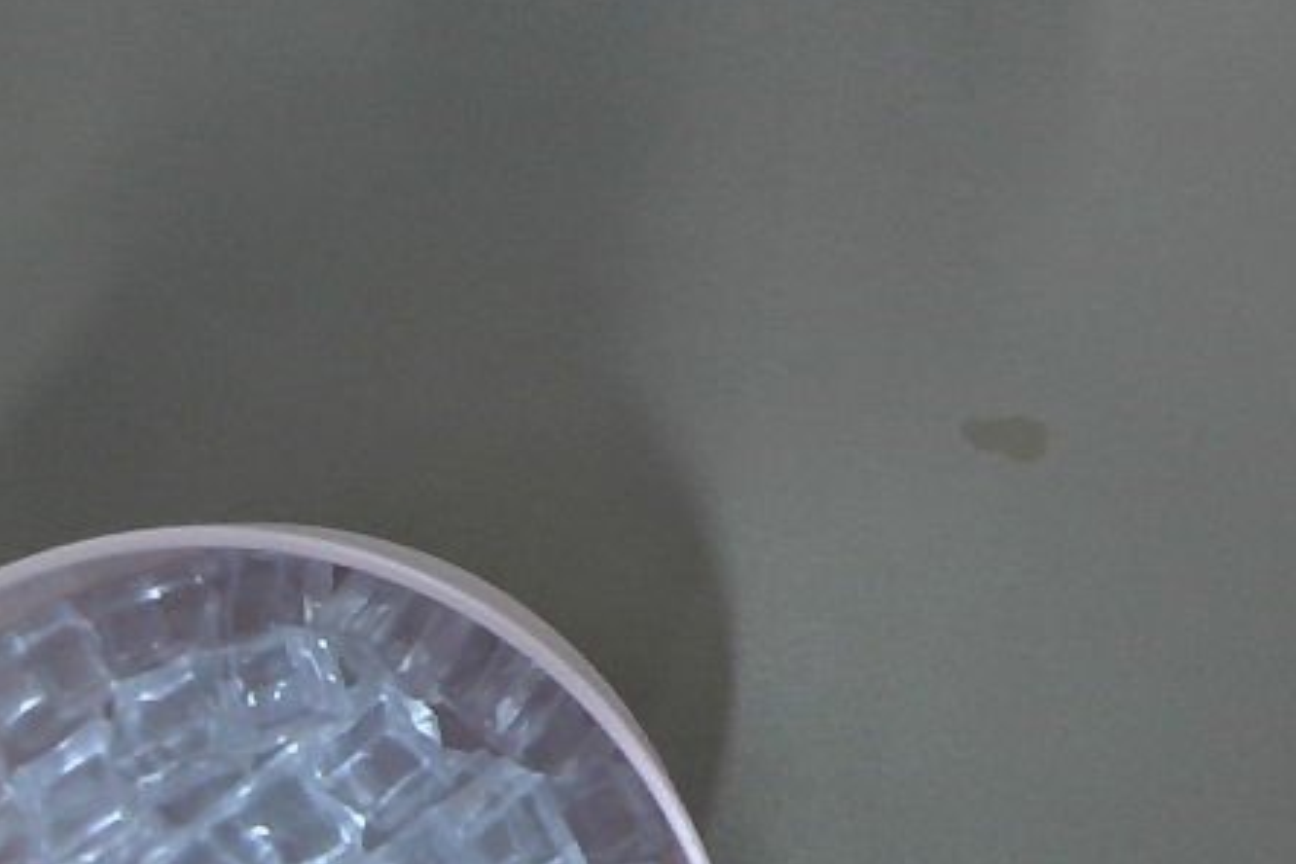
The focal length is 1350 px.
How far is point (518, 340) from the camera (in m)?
0.344
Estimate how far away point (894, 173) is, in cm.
34.3
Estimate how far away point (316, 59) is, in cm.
34.3
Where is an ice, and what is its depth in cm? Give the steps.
Position in the image: (42, 678)
Edges: (14, 631), (66, 732)
Span in the image = √((66 − 14)² + (732 − 631)²) = 114 px
Physical span ≈ 2.5 cm
Depth = focal length × physical span / span in the image = 1350 × 2.5 / 114 = 29.6 cm
